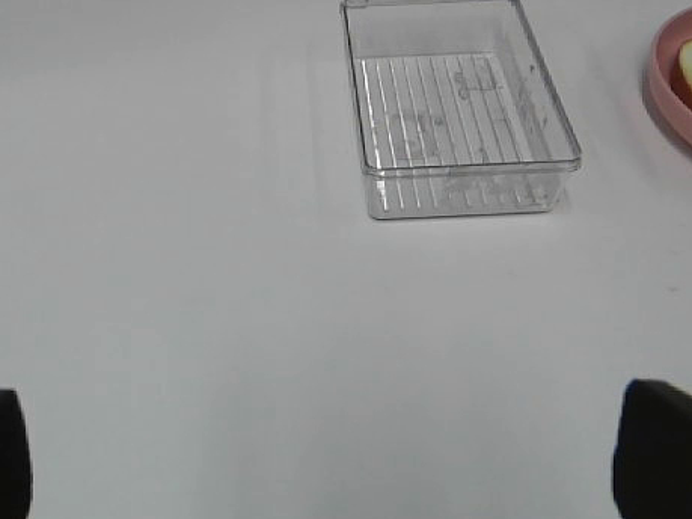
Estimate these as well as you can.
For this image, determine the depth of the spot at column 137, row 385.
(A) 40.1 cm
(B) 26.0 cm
A
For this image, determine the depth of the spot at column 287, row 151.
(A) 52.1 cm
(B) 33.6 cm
A
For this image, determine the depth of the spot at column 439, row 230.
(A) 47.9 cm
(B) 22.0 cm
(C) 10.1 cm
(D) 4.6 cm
A
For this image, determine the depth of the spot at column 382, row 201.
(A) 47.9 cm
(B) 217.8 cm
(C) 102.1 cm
A
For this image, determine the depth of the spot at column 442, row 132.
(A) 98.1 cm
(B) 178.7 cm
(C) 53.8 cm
C
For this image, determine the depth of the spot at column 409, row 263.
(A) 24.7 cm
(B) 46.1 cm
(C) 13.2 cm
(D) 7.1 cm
B
